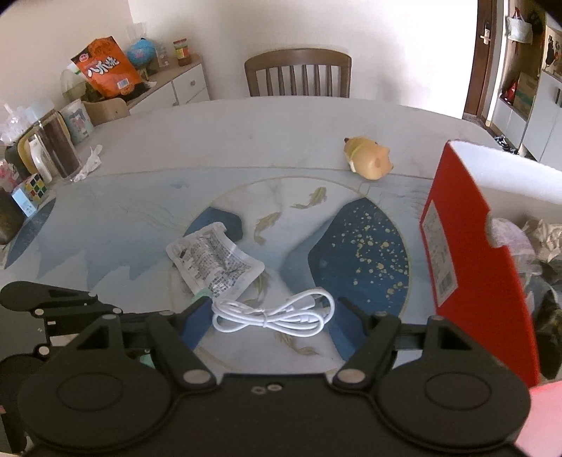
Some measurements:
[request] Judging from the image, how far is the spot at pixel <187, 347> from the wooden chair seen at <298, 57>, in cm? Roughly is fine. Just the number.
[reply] 110
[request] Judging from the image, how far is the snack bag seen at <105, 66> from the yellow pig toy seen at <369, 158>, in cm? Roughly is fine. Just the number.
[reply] 76
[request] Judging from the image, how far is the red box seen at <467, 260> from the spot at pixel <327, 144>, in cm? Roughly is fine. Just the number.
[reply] 28
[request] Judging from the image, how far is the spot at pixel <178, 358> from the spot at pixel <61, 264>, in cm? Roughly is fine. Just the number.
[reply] 35
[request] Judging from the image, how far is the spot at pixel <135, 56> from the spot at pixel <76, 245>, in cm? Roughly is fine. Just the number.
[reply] 102
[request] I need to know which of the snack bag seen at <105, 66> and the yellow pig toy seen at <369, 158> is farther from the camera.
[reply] snack bag
